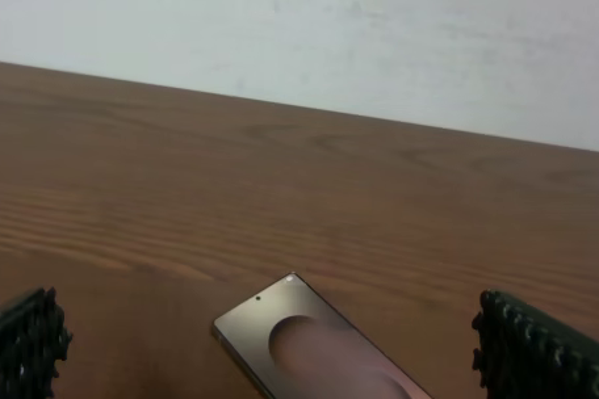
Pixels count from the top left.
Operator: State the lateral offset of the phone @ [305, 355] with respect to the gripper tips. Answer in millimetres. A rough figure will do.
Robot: right: 18
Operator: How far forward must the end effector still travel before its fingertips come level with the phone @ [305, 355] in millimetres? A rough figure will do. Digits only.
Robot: 115
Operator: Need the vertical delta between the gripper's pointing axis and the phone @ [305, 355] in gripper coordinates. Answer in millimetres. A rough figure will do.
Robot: down: 151
